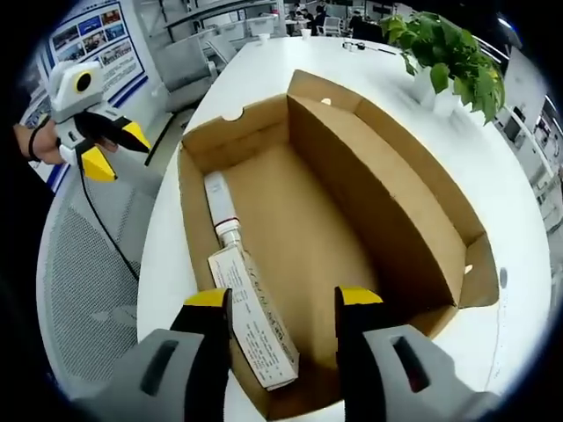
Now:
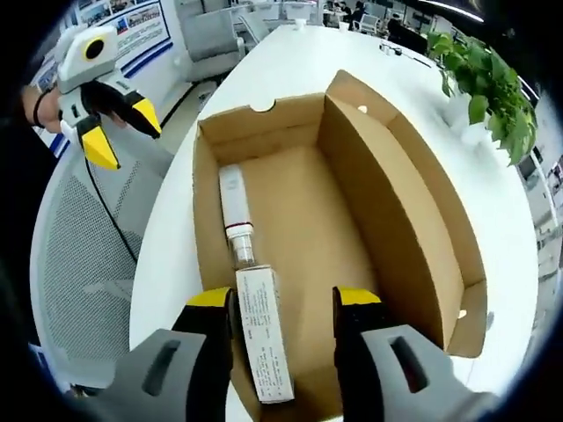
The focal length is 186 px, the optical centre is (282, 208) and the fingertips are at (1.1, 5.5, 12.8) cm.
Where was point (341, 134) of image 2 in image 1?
[309, 128]
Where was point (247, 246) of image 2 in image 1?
[236, 239]
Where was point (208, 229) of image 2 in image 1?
[199, 231]
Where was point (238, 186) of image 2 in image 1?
[222, 189]
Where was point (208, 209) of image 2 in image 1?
[196, 212]
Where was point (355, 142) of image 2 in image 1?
[324, 133]
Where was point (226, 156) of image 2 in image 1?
[209, 166]
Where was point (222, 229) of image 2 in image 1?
[212, 229]
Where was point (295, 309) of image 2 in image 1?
[289, 295]
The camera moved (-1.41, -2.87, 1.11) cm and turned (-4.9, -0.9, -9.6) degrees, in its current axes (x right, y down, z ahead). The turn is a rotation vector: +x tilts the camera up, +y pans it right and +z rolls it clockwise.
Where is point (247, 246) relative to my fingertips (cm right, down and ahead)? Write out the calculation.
Same point in image 1: (236, 239)
Lens distortion: small
Corrected for the turn = (236, 239) rotated by (4.9, 0.9, 9.6) degrees = (236, 215)
Shift in y = 215 − 246 = -31 px
Pixels from centre = 215 − 208 = 7 px
Depth = (focal length × move down − pixels from centre × move ahead) / shift = (186 × (-2.87) − 7 × 1.11) / (-31) = (-533.82 − 7.77) / (-31) = -541.59 / (-31) = 17.5 cm
Right of the camera ≈ -3.4 cm
Down from the camera ≈ 3.7 cm
From the fingertips = (right, down, depth) − fingertips = (-3.4, 3.7, 17.5) − (1.1, 5.5, 12.8) = (-4.5, -1.8, 4.7) cm
Between the fingers? no
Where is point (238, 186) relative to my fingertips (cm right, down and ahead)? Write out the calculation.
Same point in image 1: (222, 189)
Lens distortion: small
Corrected for the turn = (222, 189) rotated by (4.9, 0.9, 9.6) degrees = (230, 163)
Shift in y = 163 − 186 = -23 px
Pixels from centre = 163 − 208 = -45 px
Depth = (focal length × move down − pixels from centre × move ahead) / shift = (186 × (-2.87) − (-45) × 1.11) / (-23) = (-533.82 − (-49.95)) / (-23) = -483.87 / (-23) = 21.0 cm
Right of the camera = (x − centre x) × depth / focal length = (238 − 282) × 21.0 / 186 = -5.0 cm
Down from the camera = (y − centre y) × depth / focal length = (186 − 208) × 21.0 / 186 = -2.5 cm
From the fingertips = (right, down, depth) − fingertips = (-5.0, -2.5, 21.0) − (1.1, 5.5, 12.8) = (-6.1, -8.0, 8.2) cm
Between the fingers? no
